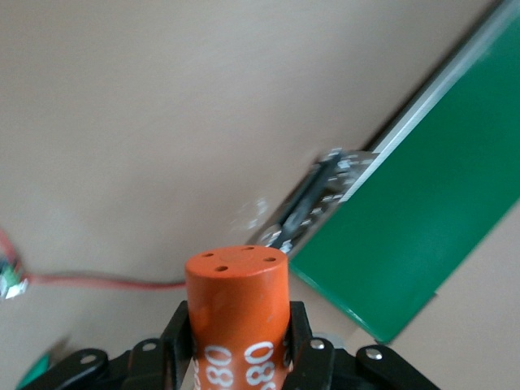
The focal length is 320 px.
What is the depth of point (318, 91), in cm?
32.8
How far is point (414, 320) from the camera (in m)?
0.414
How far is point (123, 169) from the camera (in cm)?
30.7
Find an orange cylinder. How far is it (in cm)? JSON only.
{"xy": [237, 284], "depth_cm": 11.8}
